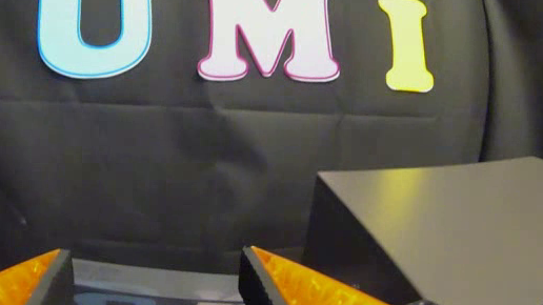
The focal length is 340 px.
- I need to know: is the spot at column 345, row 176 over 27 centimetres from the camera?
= Yes.
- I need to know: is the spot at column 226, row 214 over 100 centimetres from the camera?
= No.
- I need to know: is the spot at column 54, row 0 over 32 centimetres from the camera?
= Yes.
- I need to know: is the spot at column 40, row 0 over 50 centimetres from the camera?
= Yes.
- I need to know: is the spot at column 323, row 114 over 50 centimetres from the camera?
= Yes.
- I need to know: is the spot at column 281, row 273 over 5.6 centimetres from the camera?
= Yes.
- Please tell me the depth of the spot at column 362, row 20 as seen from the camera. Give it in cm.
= 83.4
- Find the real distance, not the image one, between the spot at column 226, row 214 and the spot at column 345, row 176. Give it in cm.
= 48.5
